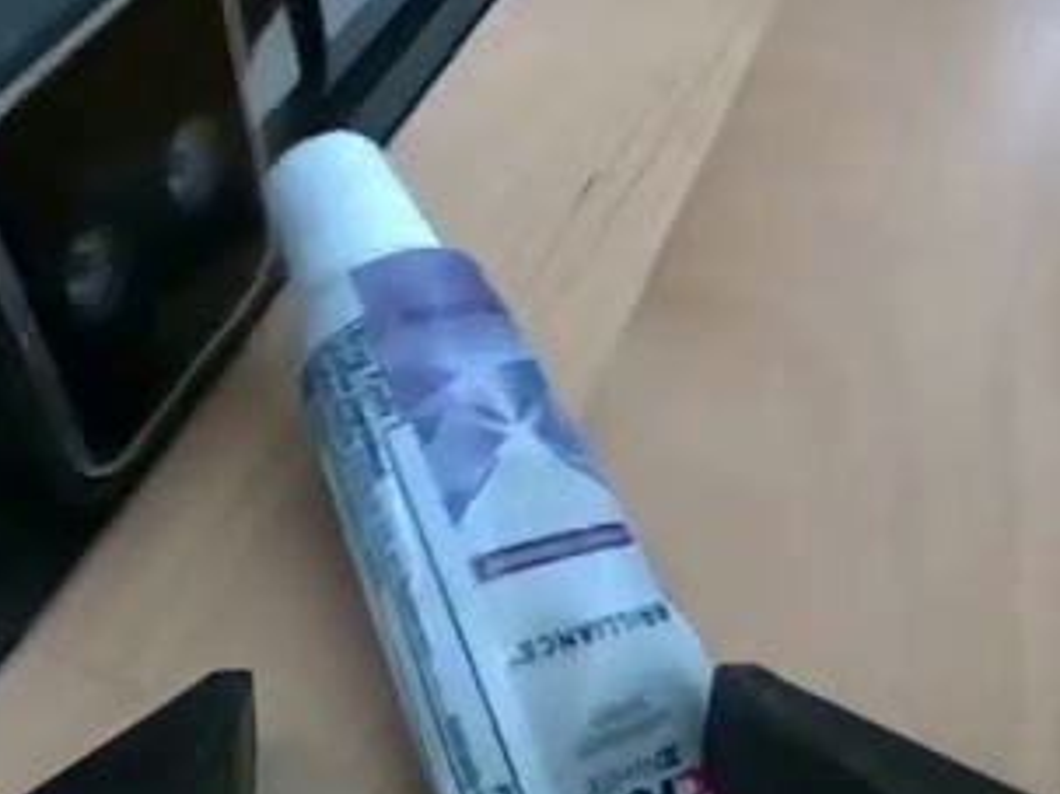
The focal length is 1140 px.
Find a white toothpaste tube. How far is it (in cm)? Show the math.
Pixel: (477, 624)
Opposite edges: (384, 660), (655, 576)
Size in the image = sqrt((655 - 384)^2 + (660 - 576)^2) = 284 px
Actual size: about 2.6 cm
Depth = focal length * actual size / size in the image = 1140 * 2.6 / 284 = 10.4 cm
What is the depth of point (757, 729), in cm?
9.5
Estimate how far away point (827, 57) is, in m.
0.173
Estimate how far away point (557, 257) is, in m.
0.147
